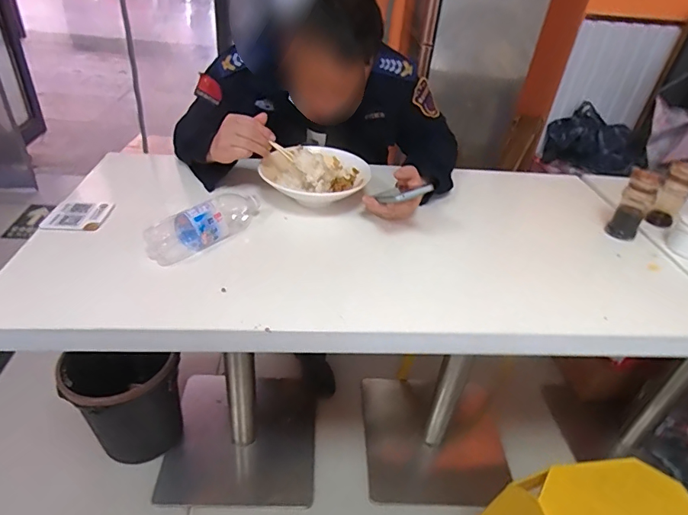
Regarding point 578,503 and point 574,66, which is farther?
point 574,66

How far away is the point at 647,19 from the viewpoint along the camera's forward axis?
169.5 centimetres

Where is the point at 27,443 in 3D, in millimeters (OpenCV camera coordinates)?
(-886, 521, 1262)

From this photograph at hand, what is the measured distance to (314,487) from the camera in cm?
121.4

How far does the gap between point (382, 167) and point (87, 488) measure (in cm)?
115.0

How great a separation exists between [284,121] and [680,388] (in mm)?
1266

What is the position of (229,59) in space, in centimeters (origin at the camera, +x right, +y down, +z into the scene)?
(-26.6, -45.9, 104.7)

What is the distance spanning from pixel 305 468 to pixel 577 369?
3.038 ft

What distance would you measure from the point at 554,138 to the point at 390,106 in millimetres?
1021

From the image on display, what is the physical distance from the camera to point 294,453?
4.209ft

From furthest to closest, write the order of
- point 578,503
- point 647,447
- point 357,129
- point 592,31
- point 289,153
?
point 592,31
point 647,447
point 357,129
point 289,153
point 578,503

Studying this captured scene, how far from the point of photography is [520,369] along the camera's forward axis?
5.121ft

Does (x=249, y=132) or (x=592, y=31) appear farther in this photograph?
(x=592, y=31)

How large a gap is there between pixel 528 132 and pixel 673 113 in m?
0.533

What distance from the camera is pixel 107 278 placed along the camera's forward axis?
0.841 meters

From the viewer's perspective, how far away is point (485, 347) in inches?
27.30

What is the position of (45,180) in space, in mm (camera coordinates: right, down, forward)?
(-1588, -412, 2400)

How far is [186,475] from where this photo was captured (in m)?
1.204

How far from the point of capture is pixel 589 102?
179.1 centimetres

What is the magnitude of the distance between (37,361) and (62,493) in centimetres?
38.2

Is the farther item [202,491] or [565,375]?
[565,375]

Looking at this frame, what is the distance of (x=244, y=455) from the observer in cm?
126.4

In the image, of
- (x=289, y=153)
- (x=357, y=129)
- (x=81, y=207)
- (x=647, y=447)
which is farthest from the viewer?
(x=647, y=447)
